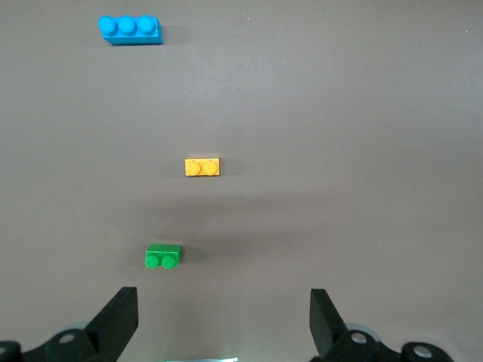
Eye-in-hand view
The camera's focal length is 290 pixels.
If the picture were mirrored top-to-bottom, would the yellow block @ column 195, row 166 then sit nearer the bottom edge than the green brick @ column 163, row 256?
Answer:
yes
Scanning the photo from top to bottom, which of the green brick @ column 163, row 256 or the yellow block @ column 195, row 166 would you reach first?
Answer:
the yellow block
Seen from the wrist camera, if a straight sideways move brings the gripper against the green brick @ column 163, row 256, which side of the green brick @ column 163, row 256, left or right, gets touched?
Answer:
right
